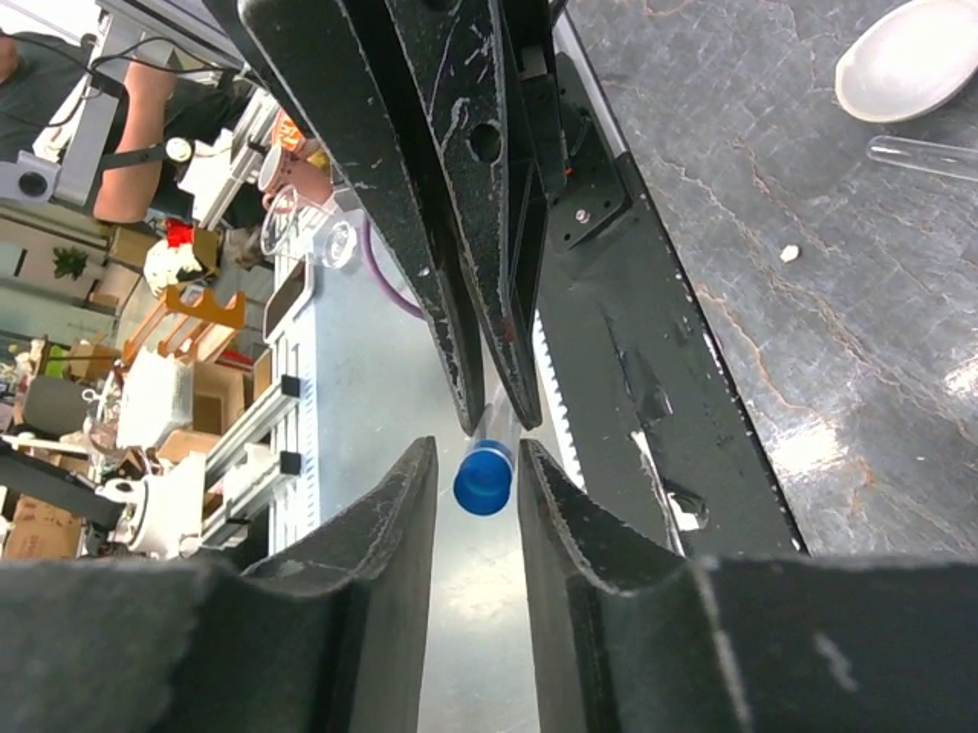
direction to move the cup to reach the blue cap at (483, 480), left or right: right
The blue cap at (483, 480) is the target; the vertical direction the cup needs to travel in the image is down.
Along the camera's depth axis, the blue cap at (483, 480) relative to the cup is closer.
